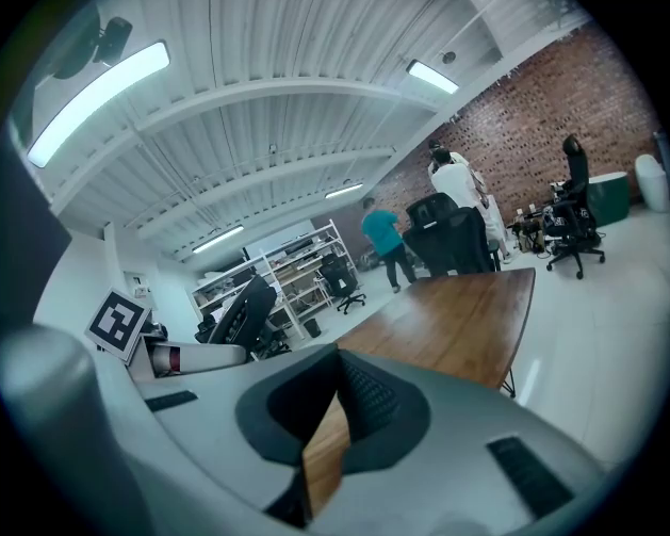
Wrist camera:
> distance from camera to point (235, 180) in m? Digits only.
1.97
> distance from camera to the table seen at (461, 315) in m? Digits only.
0.38
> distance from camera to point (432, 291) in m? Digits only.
0.62
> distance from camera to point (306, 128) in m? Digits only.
1.70
